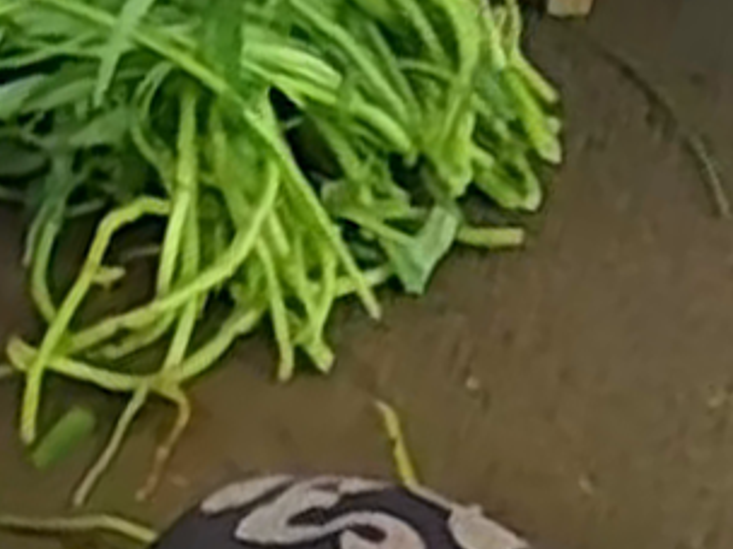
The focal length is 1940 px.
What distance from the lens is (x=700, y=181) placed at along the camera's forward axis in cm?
129.9

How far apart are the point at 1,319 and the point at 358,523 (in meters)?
0.745

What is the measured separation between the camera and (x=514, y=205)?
1.240m

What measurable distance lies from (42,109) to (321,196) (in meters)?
0.177

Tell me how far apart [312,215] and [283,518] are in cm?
73.5

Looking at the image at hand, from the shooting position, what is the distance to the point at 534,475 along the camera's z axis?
1.057 m

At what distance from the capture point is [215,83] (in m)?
1.083

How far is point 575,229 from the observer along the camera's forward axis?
124.5 cm

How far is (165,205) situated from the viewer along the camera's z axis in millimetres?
1107

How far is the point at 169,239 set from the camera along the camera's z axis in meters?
1.092

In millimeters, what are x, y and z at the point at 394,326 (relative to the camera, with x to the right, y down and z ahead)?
(16, 30, 1143)

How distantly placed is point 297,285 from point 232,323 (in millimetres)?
48

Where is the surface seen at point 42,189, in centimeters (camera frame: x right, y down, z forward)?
(-19.5, -5.1, 115.6)

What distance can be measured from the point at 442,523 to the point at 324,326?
69.6 cm

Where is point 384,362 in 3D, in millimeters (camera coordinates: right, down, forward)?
(10, 50, 1109)

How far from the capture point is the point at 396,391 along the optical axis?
3.579ft

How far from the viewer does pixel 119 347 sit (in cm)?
108.3

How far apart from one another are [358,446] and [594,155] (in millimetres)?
357
